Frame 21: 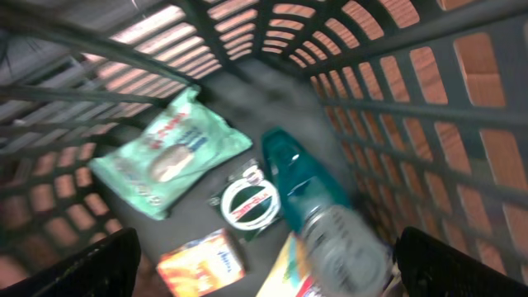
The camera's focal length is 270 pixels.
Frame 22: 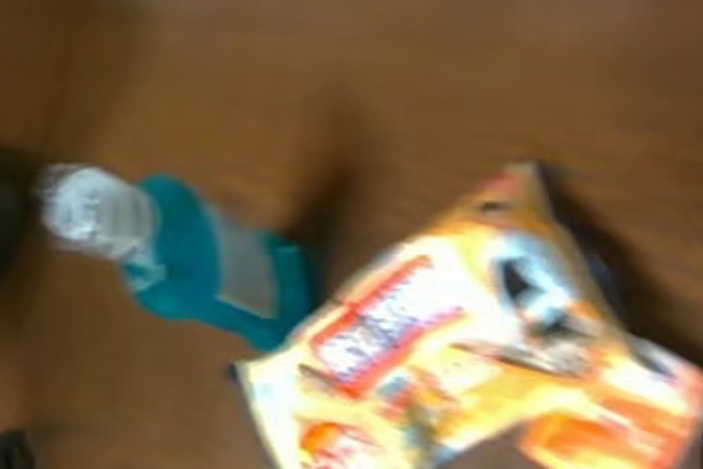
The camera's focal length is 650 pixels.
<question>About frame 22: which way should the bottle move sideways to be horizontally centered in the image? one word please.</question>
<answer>right</answer>
